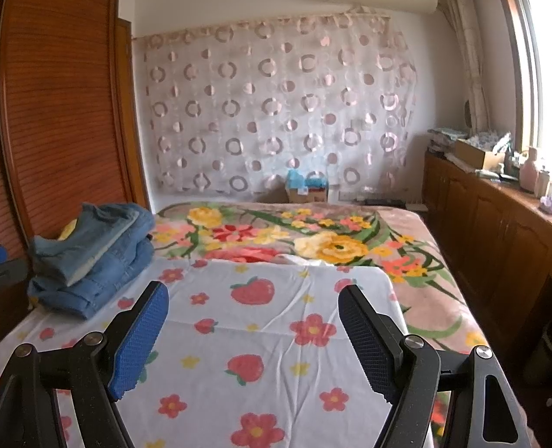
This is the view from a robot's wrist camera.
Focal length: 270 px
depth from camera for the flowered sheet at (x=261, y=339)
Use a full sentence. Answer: The flowered sheet at (x=261, y=339) has a depth from the camera of 0.37 metres.
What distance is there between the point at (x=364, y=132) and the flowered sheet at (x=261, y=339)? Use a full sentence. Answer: The direct distance between the point at (x=364, y=132) and the flowered sheet at (x=261, y=339) works out to 1.91 metres.
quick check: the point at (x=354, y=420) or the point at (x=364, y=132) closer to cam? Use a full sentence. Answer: The point at (x=354, y=420) and the point at (x=364, y=132) differ in depth, and the closer of them is the point at (x=354, y=420).
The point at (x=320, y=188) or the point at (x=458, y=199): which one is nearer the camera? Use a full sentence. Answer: Between the point at (x=320, y=188) and the point at (x=458, y=199), the one more in the foreground is the point at (x=458, y=199).
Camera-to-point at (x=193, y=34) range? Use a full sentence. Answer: The point at (x=193, y=34) has a depth from the camera of 1.70 metres.
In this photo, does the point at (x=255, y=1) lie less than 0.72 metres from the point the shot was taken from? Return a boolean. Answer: false
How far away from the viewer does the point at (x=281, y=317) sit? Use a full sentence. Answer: Seen from the camera, the point at (x=281, y=317) lies at a depth of 0.41 metres.
